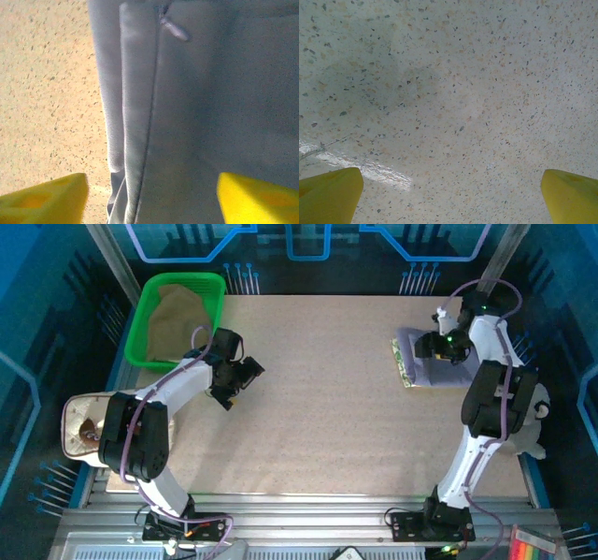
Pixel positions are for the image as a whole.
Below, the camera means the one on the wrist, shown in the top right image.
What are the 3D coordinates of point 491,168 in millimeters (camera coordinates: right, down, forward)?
(47, 62, 200)

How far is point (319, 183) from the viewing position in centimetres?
7.2

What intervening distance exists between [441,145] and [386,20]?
0.107 meters

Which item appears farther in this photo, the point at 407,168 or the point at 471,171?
the point at 471,171

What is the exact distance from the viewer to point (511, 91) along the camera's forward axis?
173 mm

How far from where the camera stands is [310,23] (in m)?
0.101

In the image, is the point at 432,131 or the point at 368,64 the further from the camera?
the point at 432,131

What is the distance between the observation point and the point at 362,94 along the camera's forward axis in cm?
12.3

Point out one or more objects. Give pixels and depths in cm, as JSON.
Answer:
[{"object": "bare speckled table", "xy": [453, 93], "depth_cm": 15.0}]

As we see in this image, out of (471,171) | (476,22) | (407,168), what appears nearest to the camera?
(476,22)

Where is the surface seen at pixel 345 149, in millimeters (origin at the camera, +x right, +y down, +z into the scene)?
(-75, 28, 132)

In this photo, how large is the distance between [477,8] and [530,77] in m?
0.084

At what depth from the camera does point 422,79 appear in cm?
13.6

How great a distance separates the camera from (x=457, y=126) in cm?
16.3

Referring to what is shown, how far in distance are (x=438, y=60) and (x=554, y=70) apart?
4.94 inches

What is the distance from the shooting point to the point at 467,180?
0.192 meters

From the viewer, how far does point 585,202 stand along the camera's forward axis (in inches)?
2.52

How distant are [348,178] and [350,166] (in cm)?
6.3
